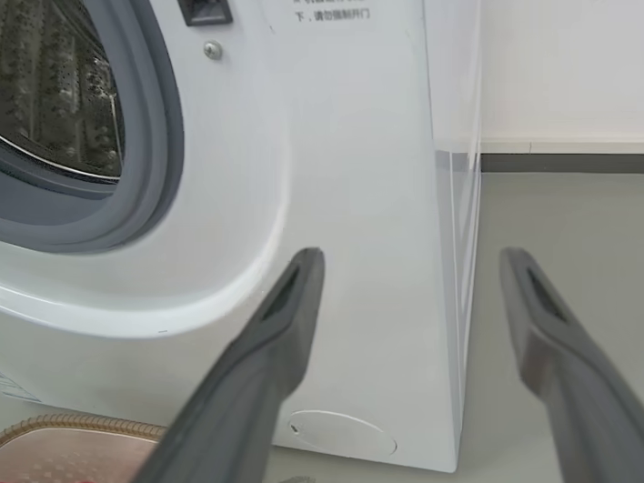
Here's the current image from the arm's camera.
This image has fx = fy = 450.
**How much distance lies between point [596, 279] and the washing machine located at [352, 139], point to point? (in inches)**
22.6

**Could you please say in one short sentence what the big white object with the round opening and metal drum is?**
It is a front-loading washing machine.

**The washing machine located at [352, 139] is how far from the camera? (in inches)**
8.1

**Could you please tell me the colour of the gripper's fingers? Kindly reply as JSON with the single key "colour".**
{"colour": "grey"}

**Point [170, 93] — depth? (in inches)**
9.9

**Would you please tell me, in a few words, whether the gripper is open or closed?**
The gripper is open.

**Which one is more distant from the lens: the basket located at [52, 436] or point [596, 279]?**
point [596, 279]

